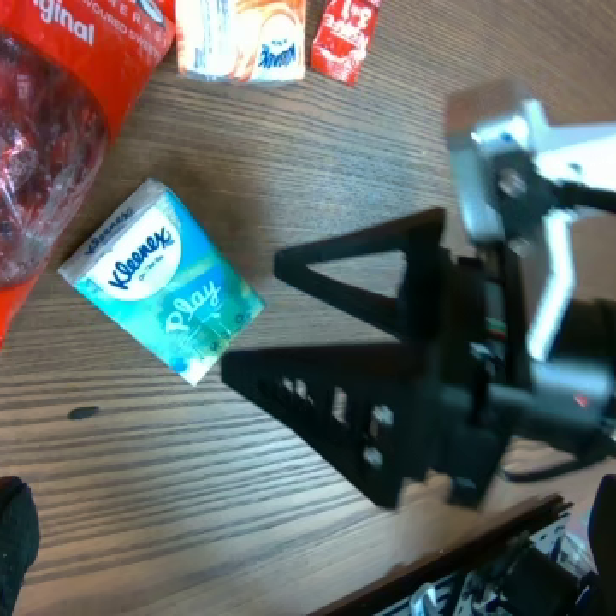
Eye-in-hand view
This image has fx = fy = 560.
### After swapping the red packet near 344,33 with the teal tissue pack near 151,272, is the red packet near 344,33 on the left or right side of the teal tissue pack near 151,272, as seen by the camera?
left

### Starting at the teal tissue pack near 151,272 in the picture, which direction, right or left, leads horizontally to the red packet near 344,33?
right

